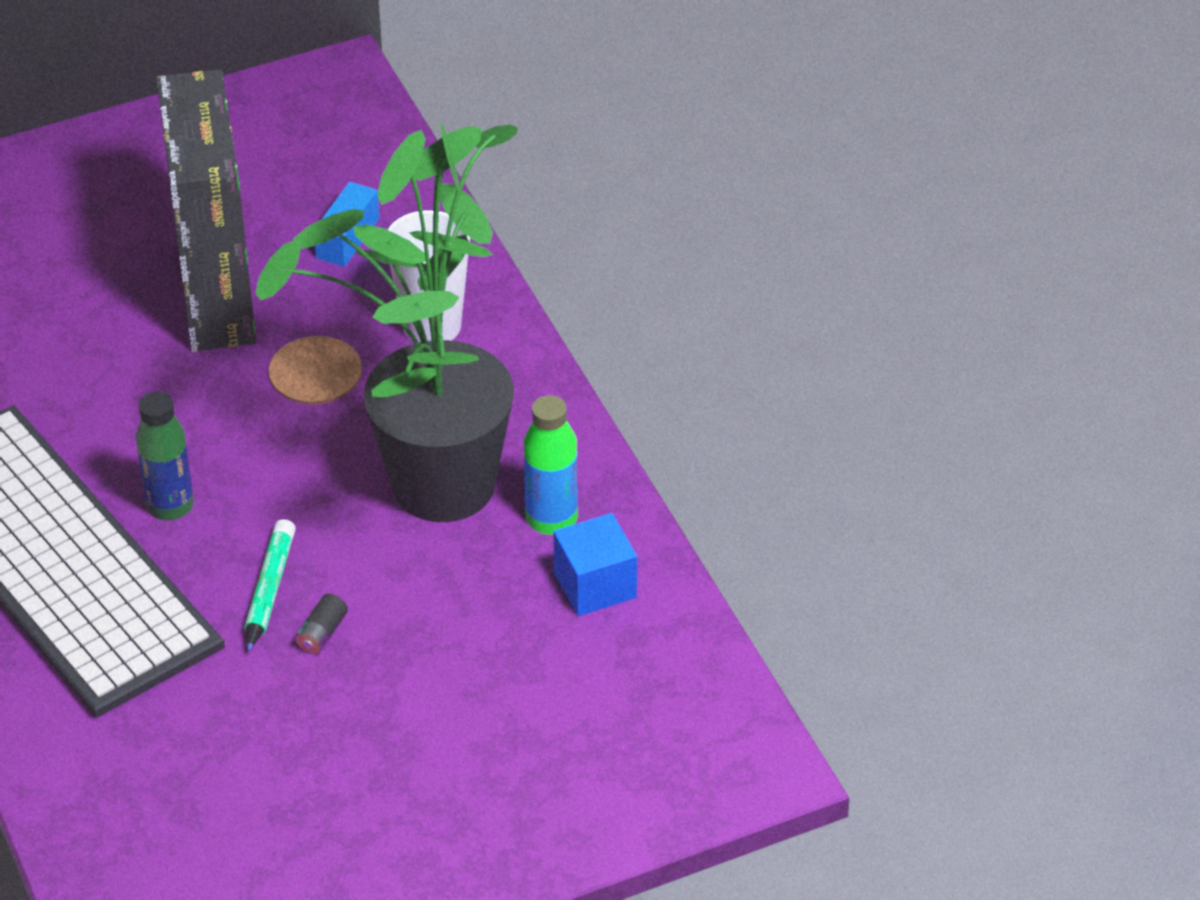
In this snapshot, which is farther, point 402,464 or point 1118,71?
point 1118,71

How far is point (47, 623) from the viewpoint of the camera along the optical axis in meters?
2.926

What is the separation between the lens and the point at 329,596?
2.935 metres

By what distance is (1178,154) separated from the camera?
4.321 metres

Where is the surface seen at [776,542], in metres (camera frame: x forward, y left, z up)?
(3.863, -0.202, -0.106)

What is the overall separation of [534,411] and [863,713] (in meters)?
0.892

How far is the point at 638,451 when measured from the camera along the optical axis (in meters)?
3.963

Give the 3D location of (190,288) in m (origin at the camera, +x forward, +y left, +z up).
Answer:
(3.121, 0.378, 0.149)

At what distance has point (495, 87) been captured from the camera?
4.418 m

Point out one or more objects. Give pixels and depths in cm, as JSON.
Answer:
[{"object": "bottle", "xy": [163, 459], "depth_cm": 297.5}]

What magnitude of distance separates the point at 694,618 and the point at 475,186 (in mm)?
1439

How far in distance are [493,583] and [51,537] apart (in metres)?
0.395

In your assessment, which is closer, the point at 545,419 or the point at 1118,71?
the point at 545,419

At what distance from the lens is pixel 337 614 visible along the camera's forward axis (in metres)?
2.928

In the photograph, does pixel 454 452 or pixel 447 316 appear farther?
pixel 447 316

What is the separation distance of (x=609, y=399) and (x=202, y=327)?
0.946 metres

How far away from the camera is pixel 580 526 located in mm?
2949

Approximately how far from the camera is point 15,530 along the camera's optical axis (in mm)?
3005
